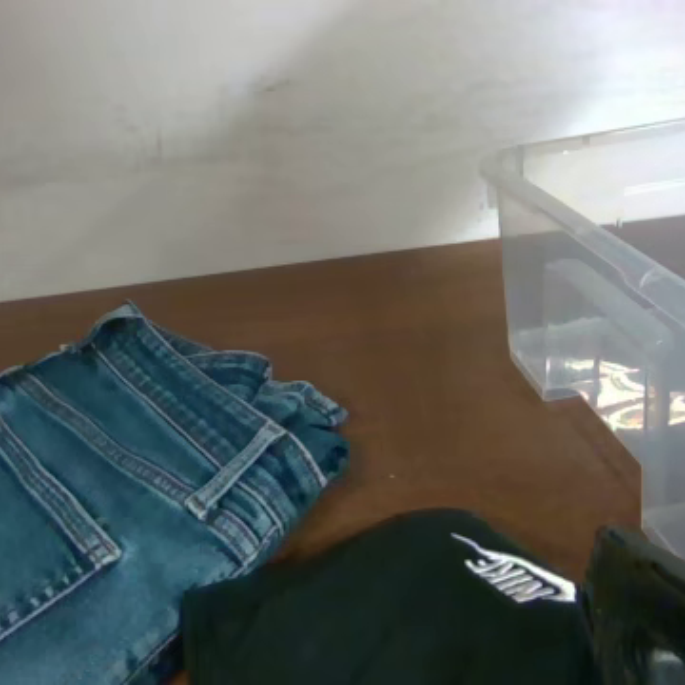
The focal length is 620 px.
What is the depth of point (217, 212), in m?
0.62
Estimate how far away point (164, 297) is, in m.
0.61
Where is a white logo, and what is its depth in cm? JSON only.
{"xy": [528, 583], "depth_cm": 22.0}
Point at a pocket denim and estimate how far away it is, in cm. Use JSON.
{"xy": [130, 467], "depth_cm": 33.2}
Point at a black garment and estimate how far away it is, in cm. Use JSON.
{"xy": [389, 611], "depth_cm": 23.0}
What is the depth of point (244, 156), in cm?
59.0
